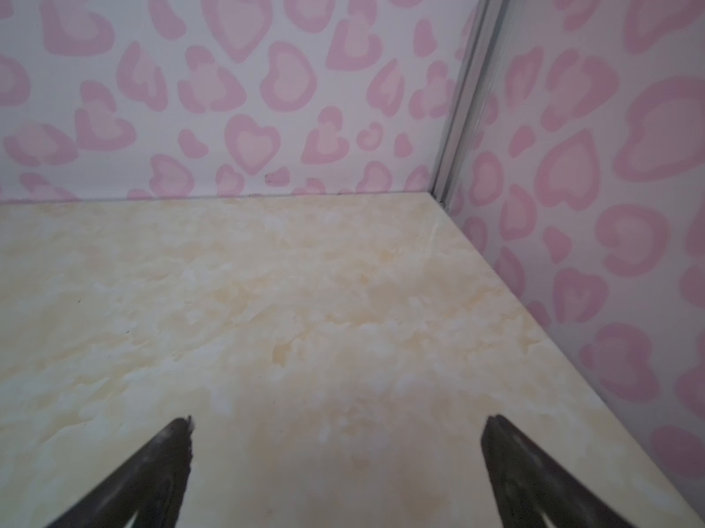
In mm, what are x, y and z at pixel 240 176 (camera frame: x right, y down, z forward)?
(-165, -119, 425)

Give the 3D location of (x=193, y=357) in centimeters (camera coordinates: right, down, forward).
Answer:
(-12.4, 6.8, 22.2)

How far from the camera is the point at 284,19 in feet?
1.10

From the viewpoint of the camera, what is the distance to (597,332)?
30.4 centimetres

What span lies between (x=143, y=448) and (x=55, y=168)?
46.2 cm

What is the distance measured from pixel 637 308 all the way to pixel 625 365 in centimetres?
5.1

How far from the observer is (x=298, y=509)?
0.537 feet

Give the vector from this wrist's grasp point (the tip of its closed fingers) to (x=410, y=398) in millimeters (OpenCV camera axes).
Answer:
(48, 42, 126)

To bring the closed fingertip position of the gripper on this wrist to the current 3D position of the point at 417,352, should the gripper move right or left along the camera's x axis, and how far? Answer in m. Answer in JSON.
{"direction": "right", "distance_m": 0.058}

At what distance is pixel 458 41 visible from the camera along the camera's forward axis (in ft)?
1.29

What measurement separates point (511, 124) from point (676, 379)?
289mm

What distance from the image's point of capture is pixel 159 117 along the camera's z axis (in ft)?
1.17

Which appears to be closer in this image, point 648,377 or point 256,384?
point 256,384

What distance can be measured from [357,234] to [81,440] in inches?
11.67

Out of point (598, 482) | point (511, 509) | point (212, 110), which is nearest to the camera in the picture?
point (511, 509)

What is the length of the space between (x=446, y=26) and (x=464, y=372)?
0.39 meters

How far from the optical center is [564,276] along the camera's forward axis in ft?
1.09

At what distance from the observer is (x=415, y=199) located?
45.2 centimetres

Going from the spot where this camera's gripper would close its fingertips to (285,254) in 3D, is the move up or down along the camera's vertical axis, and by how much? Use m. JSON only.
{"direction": "up", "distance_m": 0.060}

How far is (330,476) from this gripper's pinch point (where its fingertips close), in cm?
10.8

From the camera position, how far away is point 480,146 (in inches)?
17.31

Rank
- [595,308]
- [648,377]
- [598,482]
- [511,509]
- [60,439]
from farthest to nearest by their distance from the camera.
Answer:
[595,308] > [648,377] > [598,482] > [60,439] > [511,509]

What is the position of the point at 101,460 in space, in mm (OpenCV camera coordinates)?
(-150, 109, 167)

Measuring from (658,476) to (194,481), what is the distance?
294 millimetres

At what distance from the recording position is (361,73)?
387mm

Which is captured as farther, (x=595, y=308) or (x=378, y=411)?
(x=595, y=308)
